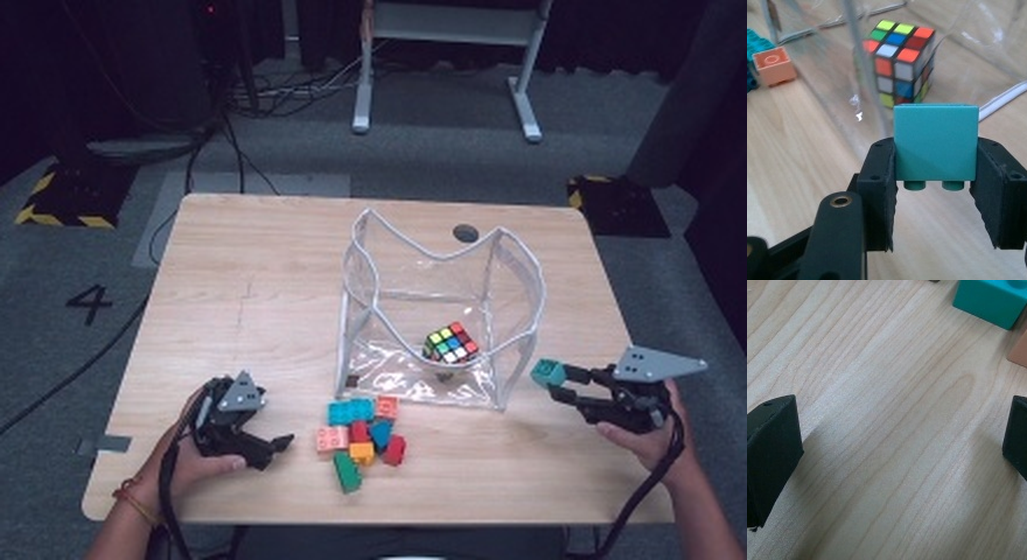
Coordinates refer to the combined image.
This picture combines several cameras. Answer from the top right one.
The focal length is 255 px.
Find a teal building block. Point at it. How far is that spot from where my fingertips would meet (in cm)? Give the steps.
Where the fingertips would meet: pixel (933, 155), depth ≈ 11.2 cm
Teal building block: pixel (935, 141), depth ≈ 9.3 cm
Ahead = object depth - fingertip depth = 9.3 - 11.2 = -1.9 cm
Right of the fingertips ≈ -0.1 cm
Down from the fingertips ≈ -0.6 cm
Total distance = sqrt(ahead^2 + right^2 + down^2) = sqrt((-1.9)^2 + (-0.1)^2 + (-0.6)^2) = 2.0 cm
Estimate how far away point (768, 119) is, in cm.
23.4
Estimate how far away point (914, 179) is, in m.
0.095
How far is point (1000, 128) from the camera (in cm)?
23.2
